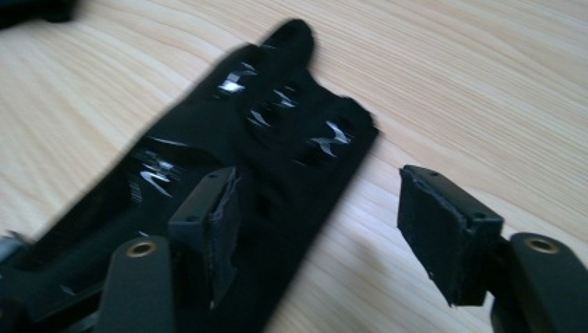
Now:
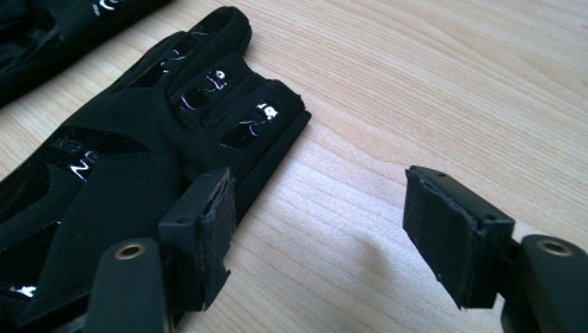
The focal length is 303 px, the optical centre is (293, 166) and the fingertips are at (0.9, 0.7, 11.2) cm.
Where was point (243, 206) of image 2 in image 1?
[315, 223]
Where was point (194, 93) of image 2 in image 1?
[268, 109]
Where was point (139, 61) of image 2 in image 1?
[208, 72]
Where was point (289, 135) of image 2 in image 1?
[359, 153]
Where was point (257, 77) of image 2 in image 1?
[325, 92]
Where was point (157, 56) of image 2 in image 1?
[227, 68]
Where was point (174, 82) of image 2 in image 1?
[245, 96]
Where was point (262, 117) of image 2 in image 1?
[333, 134]
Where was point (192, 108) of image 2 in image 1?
[266, 124]
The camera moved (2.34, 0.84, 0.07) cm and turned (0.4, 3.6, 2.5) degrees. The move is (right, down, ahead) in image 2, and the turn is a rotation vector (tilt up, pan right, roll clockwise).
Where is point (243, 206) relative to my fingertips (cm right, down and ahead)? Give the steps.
In image 1: (315, 223)
Lens distortion: small
Without the rotation = (315, 223) rotated by (-0.4, -3.6, -2.5) degrees = (298, 224)
Disparity in x = 298 - 243 = 55 px
Pixels from centre = 298 - 293 = 5 px
Depth = (focal length * move right - pixels from centre * move ahead) / disparity = (303 * 2.34 - 5 * 0.07) / 55 = (709.02 - 0.35) / 55 = 708.67 / 55 = 12.9 cm
Right of the camera = (x - centre x) * depth / focal length = (243 - 293) * 12.9 / 303 = -2.1 cm
Down from the camera = (y - centre y) * depth / focal length = (206 - 166) * 12.9 / 303 = 1.7 cm
From the fingertips = (right, down, depth) - fingertips = (-2.1, 1.7, 12.9) - (0.9, 0.7, 11.2) = (-3.0, 1.0, 1.7) cm
Is that point where the fingertips would close? maybe
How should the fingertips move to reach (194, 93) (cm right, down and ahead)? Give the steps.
In image 1: (268, 109)
Lens distortion: small
Without the rotation = (268, 109) rotated by (-0.4, -3.6, -2.5) degrees = (246, 112)
Disparity in x = 246 - 194 = 52 px
Pixels from centre = 246 - 293 = -47 px
Depth = (focal length * move right - pixels from centre * move ahead) / disparity = (303 * 2.34 - (-47) * 0.07) / 52 = (709.02 - (-3.29)) / 52 = 712.31 / 52 = 13.7 cm
Right of the camera = (x - centre x) * depth / focal length = (194 - 293) * 13.7 / 303 = -4.5 cm
Down from the camera = (y - centre y) * depth / focal length = (93 - 166) * 13.7 / 303 = -3.3 cm
From the fingertips = (right, down, depth) - fingertips = (-4.5, -3.3, 13.7) - (0.9, 0.7, 11.2) = (-5.4, -4.0, 2.5) cm
Is that point where the fingertips would close? no
